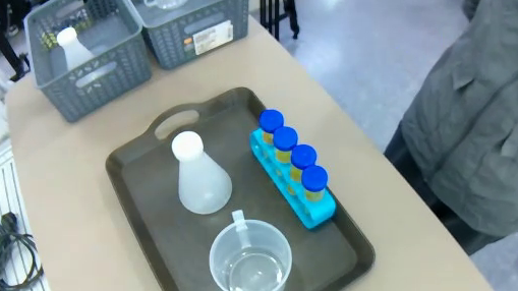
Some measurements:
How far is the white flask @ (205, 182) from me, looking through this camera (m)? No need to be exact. approx. 0.50 meters
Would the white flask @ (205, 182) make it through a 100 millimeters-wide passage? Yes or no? yes
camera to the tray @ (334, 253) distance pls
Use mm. approx. 542 millimeters
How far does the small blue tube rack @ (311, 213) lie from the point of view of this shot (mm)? approx. 508 millimeters
